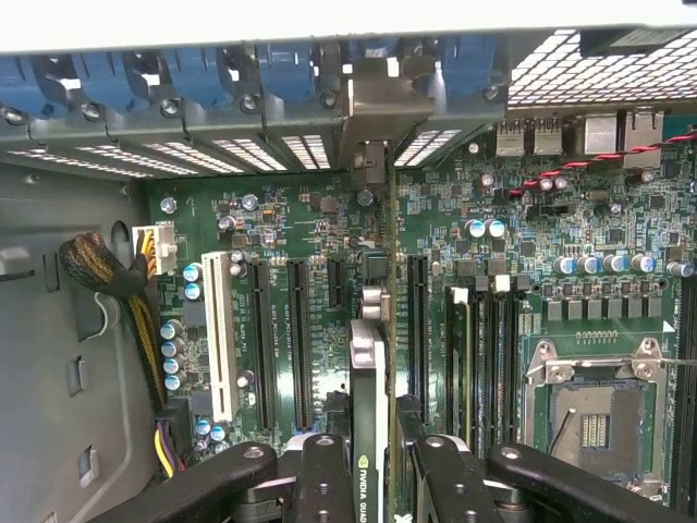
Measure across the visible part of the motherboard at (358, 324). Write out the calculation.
True size ~ 27.1 cm
Edge pixels: (163, 324), (680, 324)
Size in pixels = 680 - 163 = 517 px
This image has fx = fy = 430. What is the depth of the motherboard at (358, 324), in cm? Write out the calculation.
Distance = focal length * true size / size in pixels = 430 * 27.1 / 517 = 22.5 cm
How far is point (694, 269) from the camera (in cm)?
22.0
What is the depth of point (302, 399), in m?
0.228
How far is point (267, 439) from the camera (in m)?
0.233
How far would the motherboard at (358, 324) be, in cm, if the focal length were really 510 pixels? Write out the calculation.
Distance = focal length * true size / size in pixels = 510 * 27.1 / 517 = 26.7 cm
